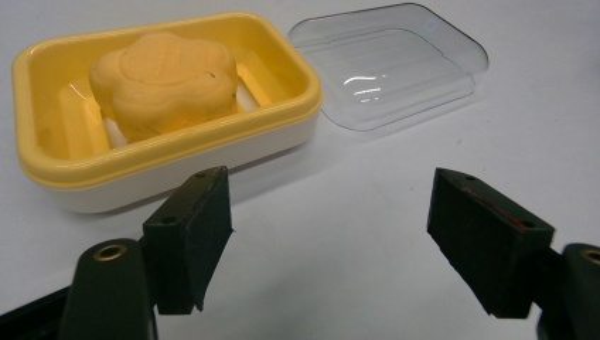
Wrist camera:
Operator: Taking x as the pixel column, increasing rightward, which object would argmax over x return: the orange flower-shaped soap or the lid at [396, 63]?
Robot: The lid
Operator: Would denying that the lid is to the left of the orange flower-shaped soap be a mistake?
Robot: No
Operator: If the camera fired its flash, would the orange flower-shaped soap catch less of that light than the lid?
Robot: No
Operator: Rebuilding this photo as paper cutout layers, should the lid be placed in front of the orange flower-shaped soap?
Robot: No
